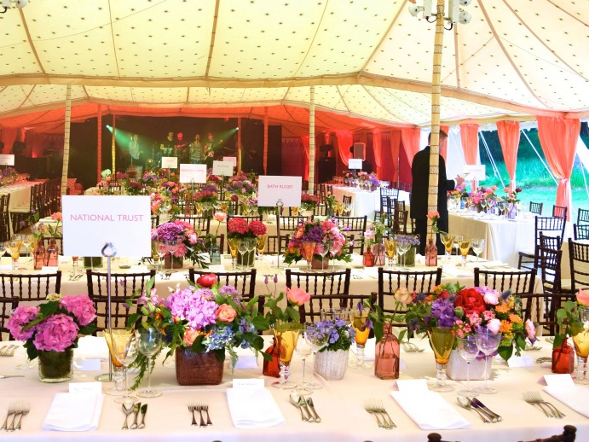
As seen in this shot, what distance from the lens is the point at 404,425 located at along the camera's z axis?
262 centimetres

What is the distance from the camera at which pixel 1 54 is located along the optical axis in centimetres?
1069

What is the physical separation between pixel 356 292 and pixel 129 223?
3.04 m

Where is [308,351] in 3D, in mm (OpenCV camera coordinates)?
(56, 534, 2955)

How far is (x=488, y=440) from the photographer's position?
2608 mm

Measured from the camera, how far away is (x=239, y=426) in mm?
2504

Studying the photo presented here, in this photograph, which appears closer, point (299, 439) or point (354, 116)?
point (299, 439)

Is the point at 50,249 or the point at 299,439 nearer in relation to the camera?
the point at 299,439

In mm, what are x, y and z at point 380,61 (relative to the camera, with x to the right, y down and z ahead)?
(1477, -2746, 12147)

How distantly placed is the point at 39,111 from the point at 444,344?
60.5 feet

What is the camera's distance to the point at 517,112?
13624 mm

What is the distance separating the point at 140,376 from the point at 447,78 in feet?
36.8

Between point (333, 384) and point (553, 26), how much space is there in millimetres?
7356

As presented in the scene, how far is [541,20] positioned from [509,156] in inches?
311

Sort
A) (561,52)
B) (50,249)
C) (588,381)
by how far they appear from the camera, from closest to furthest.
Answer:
(588,381) → (50,249) → (561,52)

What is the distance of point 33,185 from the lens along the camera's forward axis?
62.6 ft

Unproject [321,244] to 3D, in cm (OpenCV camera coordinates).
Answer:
(22, 19, 589)

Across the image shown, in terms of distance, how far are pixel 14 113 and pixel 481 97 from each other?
40.4ft

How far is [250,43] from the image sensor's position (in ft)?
35.4

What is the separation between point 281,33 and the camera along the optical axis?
407 inches

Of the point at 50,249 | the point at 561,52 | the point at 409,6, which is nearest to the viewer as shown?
the point at 50,249

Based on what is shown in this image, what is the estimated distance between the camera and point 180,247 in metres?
5.68

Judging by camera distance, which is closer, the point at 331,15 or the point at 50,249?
the point at 50,249
